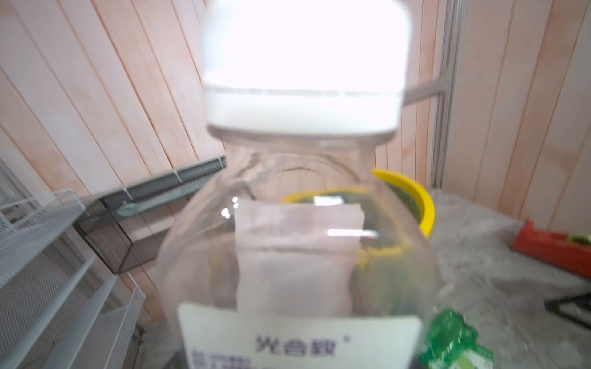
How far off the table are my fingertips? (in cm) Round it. around 42 cm
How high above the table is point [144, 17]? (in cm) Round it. around 68 cm
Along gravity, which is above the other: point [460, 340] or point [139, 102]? point [139, 102]
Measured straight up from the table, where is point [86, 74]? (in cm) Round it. around 61 cm
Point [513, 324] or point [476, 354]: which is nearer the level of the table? point [513, 324]
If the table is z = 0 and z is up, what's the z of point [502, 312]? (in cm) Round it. around 0 cm
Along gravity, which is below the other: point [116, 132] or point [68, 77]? point [116, 132]
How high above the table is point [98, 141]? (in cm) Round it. around 49 cm
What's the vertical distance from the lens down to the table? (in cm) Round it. around 51 cm
